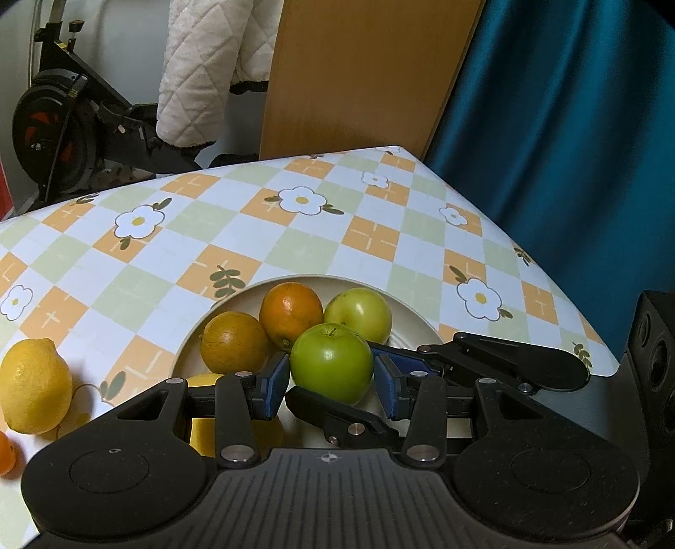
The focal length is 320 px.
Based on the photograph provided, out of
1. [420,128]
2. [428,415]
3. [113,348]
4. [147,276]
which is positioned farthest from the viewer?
[420,128]

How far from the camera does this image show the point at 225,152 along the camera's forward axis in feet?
3.429

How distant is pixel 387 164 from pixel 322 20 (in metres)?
0.263

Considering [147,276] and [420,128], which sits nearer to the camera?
[147,276]

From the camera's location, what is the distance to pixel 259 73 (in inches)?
22.11

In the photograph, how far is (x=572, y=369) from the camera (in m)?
0.128

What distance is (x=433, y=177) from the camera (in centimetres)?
46.4

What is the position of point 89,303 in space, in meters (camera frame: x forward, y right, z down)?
(0.203, -0.197, 0.014)

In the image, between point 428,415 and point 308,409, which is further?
point 308,409

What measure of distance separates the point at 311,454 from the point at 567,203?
50.9 cm

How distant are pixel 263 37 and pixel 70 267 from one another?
587 mm

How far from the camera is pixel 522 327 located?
285 millimetres

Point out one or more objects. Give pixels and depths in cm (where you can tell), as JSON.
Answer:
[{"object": "green apple", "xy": [331, 359], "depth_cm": 14.0}, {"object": "small orange", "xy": [6, 458]}, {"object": "teal curtain", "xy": [570, 148], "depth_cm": 34.3}, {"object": "partly hidden yellow fruit", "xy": [203, 380]}, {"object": "lemon", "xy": [34, 387]}, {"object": "cream plate", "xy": [238, 305]}]

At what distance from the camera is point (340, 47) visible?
1.304 feet

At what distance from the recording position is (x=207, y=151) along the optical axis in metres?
0.993

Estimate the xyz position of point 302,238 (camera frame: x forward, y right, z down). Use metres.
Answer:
(0.301, -0.027, -0.046)

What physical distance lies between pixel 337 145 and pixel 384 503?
57.7 centimetres

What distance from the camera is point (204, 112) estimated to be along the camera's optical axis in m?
0.565
